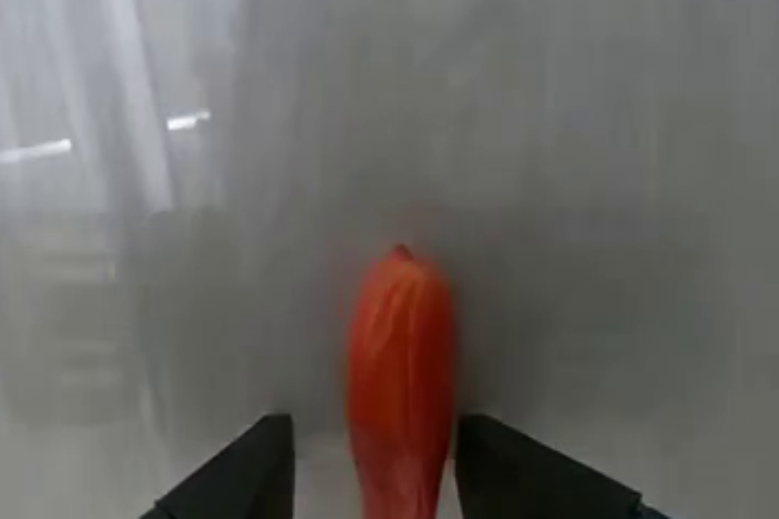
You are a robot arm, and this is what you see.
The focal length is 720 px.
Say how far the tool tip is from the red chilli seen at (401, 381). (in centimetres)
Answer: About 1.9 cm.
